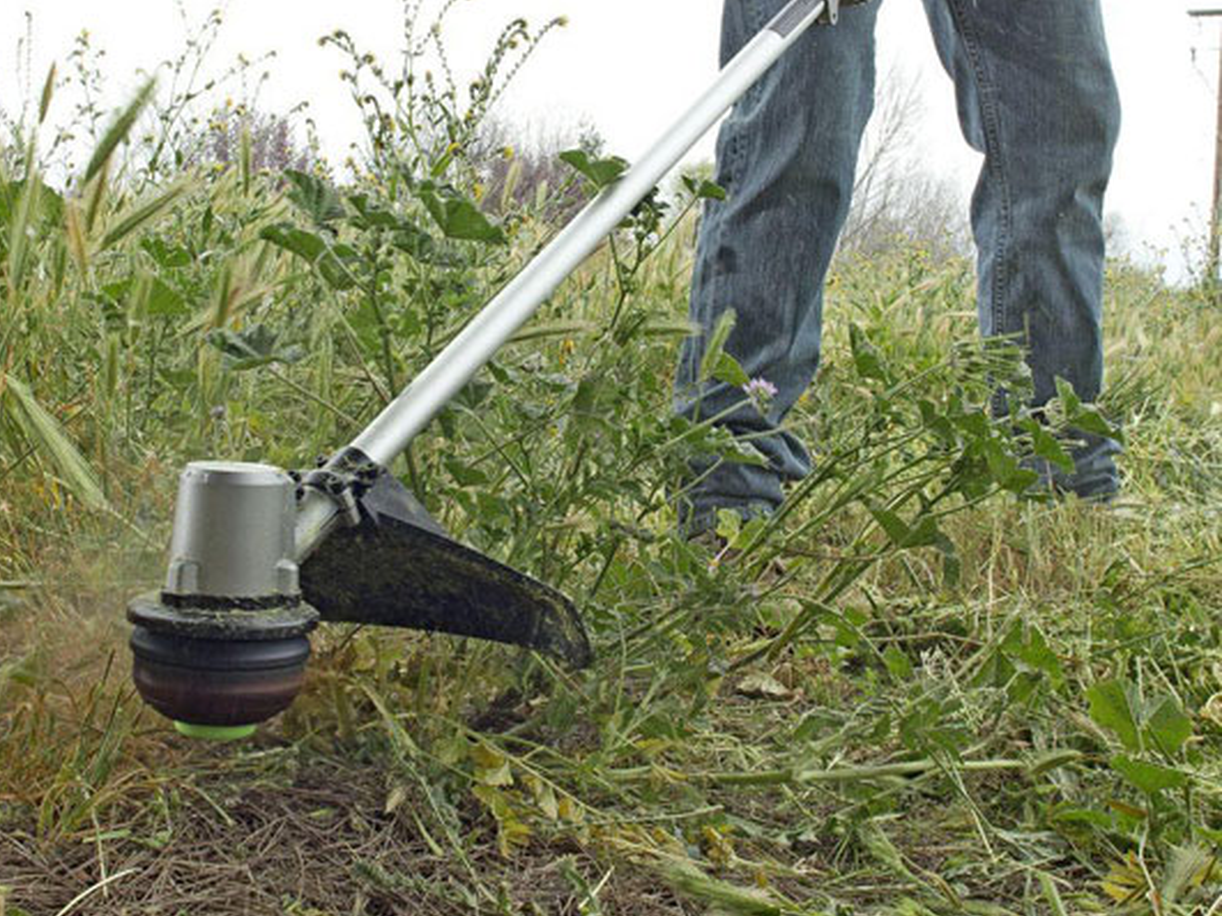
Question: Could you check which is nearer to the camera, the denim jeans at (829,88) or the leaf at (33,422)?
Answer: Of the denim jeans at (829,88) and the leaf at (33,422), the shallower in depth is the leaf.

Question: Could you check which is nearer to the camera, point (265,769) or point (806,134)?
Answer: Of point (265,769) and point (806,134), the shallower in depth is point (265,769).

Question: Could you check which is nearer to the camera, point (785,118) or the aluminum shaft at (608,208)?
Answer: Of point (785,118) and the aluminum shaft at (608,208), the shallower in depth is the aluminum shaft at (608,208).

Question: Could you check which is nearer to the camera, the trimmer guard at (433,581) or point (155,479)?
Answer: Of the trimmer guard at (433,581) and point (155,479), the shallower in depth is the trimmer guard at (433,581).

